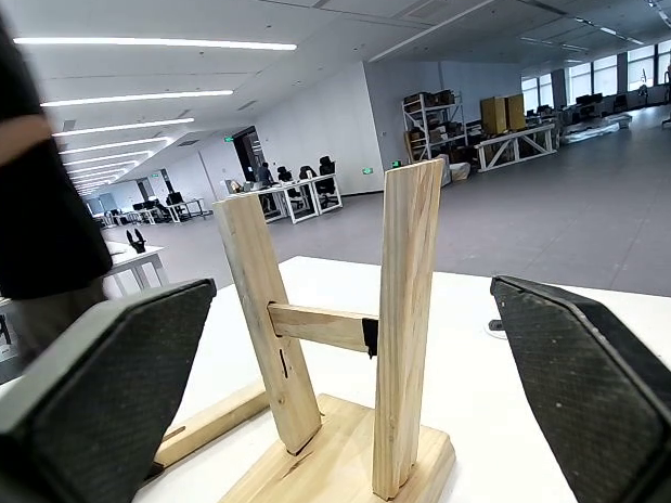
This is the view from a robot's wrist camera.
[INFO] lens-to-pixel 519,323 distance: 8.2 cm
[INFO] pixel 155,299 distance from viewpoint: 7.3 cm
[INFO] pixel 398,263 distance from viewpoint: 16.0 cm
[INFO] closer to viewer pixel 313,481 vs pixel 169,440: pixel 313,481
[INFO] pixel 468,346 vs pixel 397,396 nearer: pixel 397,396
